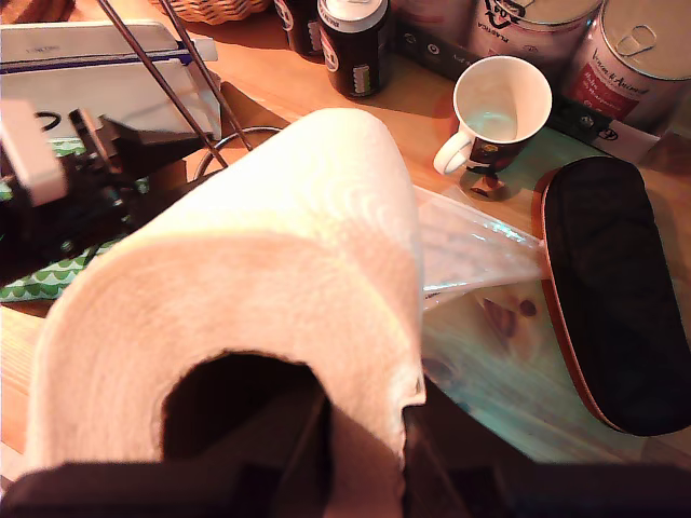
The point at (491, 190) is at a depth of 0.48 metres.
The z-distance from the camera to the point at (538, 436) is 0.43 metres.
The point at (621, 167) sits 0.43 metres from the camera.
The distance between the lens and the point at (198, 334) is 0.10 metres.
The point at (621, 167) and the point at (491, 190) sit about 0.11 metres from each other.
